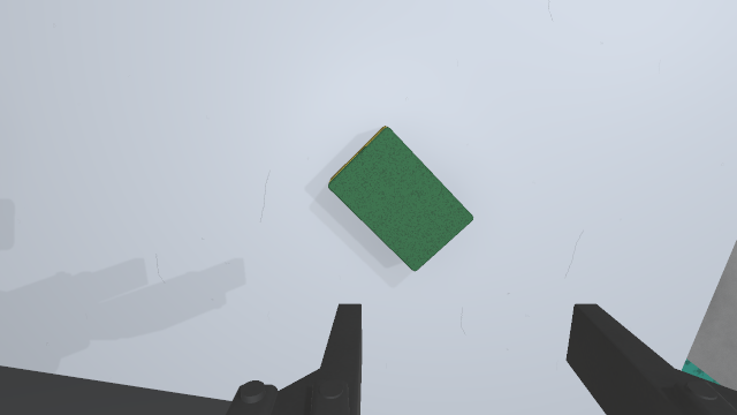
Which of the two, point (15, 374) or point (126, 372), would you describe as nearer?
point (126, 372)

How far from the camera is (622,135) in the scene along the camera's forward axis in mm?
294

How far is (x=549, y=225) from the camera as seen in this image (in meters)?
0.309

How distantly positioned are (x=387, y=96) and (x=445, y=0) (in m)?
0.071

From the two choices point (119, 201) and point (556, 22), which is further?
point (119, 201)

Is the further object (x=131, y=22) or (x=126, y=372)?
(x=126, y=372)

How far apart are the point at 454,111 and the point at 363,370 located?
21.5cm

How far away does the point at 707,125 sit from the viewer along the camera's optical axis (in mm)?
294

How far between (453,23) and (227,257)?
0.757ft

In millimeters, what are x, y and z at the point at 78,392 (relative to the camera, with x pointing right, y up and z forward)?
(-503, -321, 714)

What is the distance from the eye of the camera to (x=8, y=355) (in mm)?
324

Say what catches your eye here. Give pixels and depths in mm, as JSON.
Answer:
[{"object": "sponge", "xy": [400, 198], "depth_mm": 276}]

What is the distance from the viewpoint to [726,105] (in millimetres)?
291

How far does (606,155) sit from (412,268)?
0.162 meters

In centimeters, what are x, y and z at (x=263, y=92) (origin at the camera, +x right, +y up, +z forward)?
(-7.2, 7.9, 28.2)

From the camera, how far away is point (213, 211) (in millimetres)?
301

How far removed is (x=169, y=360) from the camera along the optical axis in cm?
32.8

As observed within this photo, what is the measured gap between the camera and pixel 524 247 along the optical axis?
1.025 ft
